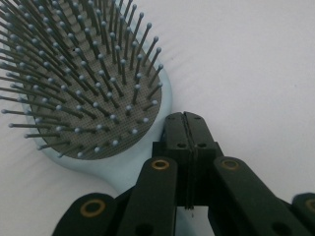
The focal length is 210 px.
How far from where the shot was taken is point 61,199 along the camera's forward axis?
11.0 centimetres

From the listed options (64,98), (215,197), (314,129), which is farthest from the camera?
(314,129)

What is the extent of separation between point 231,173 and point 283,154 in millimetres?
63

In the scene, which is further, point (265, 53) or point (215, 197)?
point (265, 53)

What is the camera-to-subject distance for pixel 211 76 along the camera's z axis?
0.125 m

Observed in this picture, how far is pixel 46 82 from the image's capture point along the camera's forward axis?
0.090 meters

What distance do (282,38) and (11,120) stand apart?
6.63 inches

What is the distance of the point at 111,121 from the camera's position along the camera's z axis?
0.089 m

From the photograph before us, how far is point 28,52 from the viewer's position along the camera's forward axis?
0.090m

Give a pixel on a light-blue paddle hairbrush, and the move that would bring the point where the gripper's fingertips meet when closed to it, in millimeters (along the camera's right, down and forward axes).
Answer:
(74, 84), offset (-47, -22, -22)

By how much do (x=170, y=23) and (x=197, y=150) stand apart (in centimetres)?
9.5

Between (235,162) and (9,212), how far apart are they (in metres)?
0.114

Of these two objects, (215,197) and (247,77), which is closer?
(215,197)

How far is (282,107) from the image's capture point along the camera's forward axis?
11.8cm

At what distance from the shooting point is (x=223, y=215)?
0.065m

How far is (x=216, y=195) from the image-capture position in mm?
68

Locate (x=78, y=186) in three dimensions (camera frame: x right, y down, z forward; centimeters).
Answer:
(-4.1, 3.6, 11.2)

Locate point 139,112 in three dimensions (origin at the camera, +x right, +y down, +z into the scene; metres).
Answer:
(-0.008, -0.002, 0.092)
